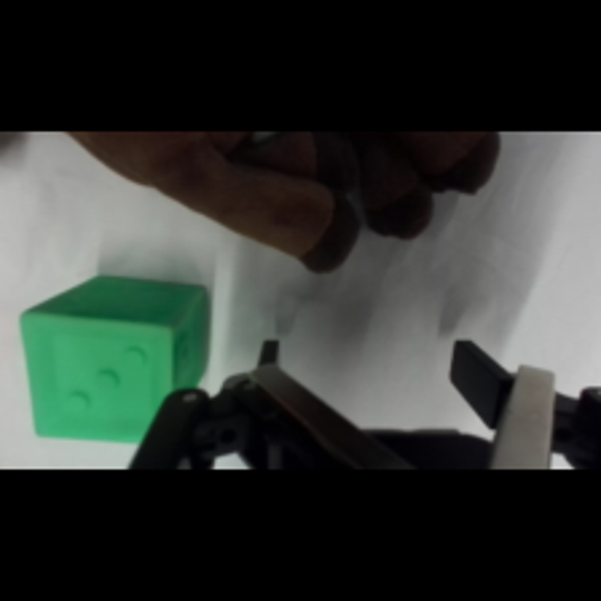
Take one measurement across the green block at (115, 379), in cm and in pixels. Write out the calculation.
Real size ≈ 7.0 cm
Opposite edges: (115, 280), (115, 441)
Size in the image = 441 - 280 = 161 px
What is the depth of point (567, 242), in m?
0.17
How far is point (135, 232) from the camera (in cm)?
15.4
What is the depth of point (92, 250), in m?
0.16
